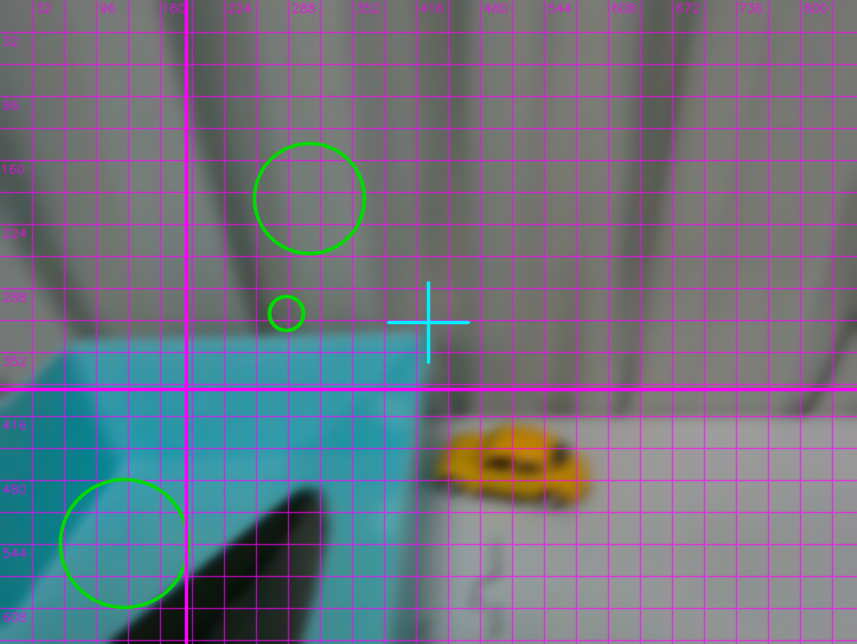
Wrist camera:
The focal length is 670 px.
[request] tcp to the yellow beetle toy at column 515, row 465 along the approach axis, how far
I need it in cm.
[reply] 26.9
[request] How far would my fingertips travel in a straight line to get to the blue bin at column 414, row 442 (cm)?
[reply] 27.0
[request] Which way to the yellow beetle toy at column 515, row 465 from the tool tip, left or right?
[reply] left
